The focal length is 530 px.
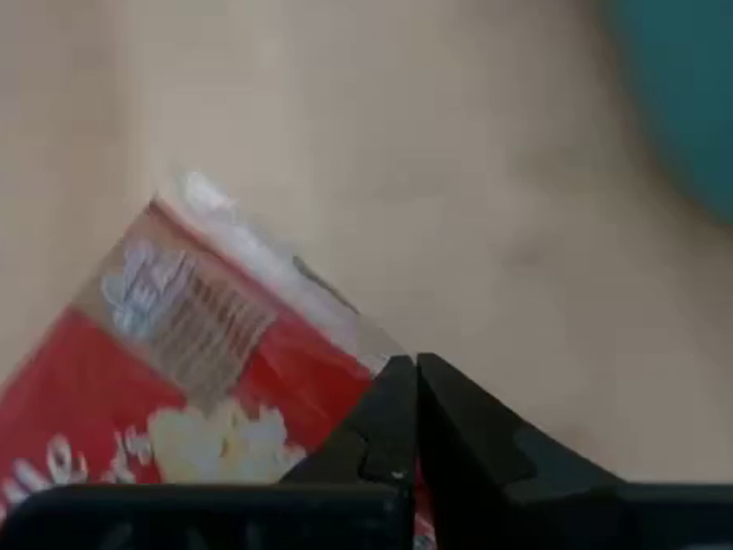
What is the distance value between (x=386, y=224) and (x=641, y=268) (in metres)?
0.068

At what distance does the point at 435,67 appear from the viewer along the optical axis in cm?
15.1

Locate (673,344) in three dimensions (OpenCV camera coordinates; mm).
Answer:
(79, 18, 135)

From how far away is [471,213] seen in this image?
0.463ft

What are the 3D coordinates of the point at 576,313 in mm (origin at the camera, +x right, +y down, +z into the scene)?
(54, 10, 136)

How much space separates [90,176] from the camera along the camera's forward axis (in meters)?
0.139

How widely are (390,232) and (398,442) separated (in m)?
0.079

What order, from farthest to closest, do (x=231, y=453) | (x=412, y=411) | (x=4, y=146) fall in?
(x=4, y=146) → (x=231, y=453) → (x=412, y=411)

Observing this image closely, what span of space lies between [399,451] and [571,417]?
0.265 ft

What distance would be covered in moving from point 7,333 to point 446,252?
0.372 feet

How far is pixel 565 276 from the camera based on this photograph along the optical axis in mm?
138

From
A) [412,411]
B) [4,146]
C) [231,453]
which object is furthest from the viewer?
[4,146]

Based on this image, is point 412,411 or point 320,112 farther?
point 320,112

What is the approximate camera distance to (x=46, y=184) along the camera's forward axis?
13.8cm

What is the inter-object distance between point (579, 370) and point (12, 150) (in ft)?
0.528

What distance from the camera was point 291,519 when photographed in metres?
0.034

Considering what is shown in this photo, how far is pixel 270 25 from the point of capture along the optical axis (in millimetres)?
152

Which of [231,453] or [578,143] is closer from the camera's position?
[231,453]

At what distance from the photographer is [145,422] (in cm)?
11.9

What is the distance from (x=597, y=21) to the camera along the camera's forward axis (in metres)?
0.156

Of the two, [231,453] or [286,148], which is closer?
[231,453]

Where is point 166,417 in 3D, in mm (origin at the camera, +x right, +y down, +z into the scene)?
(-46, 33, 119)
